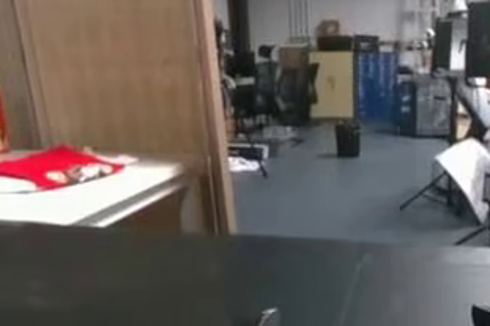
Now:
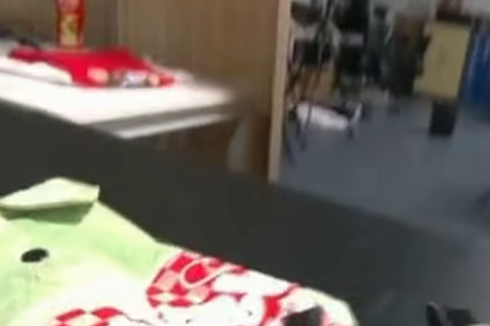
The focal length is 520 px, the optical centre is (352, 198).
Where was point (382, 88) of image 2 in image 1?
[282, 123]
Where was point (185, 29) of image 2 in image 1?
[107, 112]
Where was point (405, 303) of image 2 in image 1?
[411, 298]
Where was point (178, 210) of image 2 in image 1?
[213, 275]
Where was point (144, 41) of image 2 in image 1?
[66, 132]
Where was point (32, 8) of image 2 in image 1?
out of view
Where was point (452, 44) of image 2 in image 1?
[339, 68]
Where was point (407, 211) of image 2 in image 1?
[339, 234]
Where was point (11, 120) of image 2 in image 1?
[17, 235]
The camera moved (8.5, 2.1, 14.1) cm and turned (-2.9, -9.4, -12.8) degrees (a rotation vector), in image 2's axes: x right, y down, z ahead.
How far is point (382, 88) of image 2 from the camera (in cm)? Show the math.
Match in image 1: (282, 123)
Lens distortion: small
With the camera's turn undone = (282, 123) rotated by (2.9, 9.4, 12.8) degrees = (388, 92)
Parallax in x = 388 - 382 = 6 px, too small to triangulate
Depth by eye ≈ 637.2 cm
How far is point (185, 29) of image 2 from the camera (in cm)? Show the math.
Match in image 1: (107, 112)
Lens distortion: small
With the camera's turn undone = (107, 112) rotated by (2.9, 9.4, 12.8) degrees = (228, 50)
Parallax in x = 228 - 185 = 43 px
Pixels from centre = 228 - 352 = -124 px
Depth = (focal length × move right - pixels from centre × move ahead) / parallax = (520 × 8.5 - (-124) × 14.1) / 43 = (4420 - (-1748.4)) / 43 = 6168.4 / 43 = 143.5 cm
